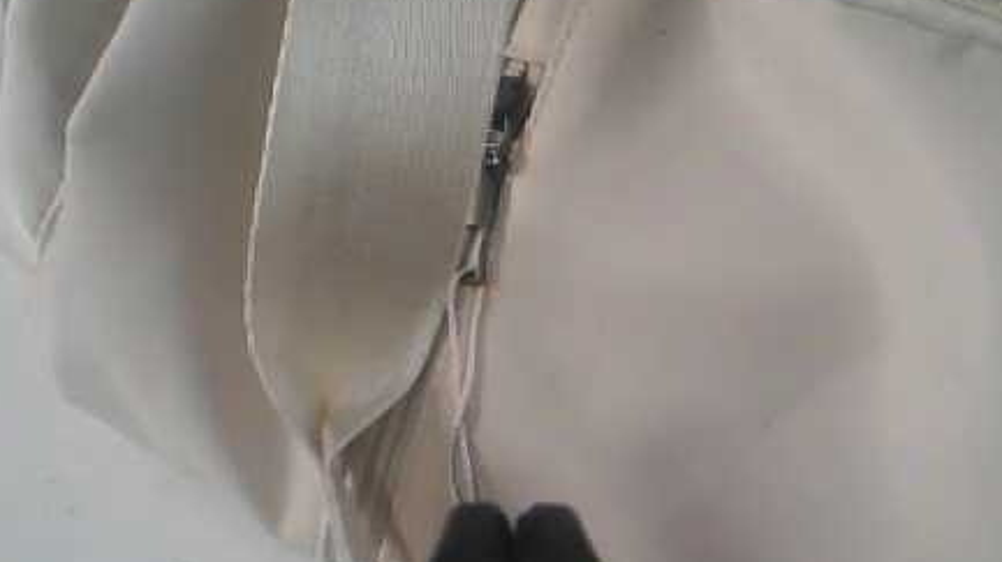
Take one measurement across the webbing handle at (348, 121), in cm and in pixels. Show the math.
Real size ≈ 3.7 cm
Edges: (271, 105), (481, 150)
Size in the image = sqrt((481 - 271)^2 + (150 - 105)^2) = 215 px
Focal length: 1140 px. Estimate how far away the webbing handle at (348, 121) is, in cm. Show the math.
Depth = focal length * real size / size in the image = 1140 * 3.7 / 215 = 19.6 cm
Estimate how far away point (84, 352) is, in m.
0.23
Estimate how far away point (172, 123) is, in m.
0.21
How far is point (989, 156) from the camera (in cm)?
17.3
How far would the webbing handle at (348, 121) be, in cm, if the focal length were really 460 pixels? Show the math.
Depth = focal length * real size / size in the image = 460 * 3.7 / 215 = 7.9 cm
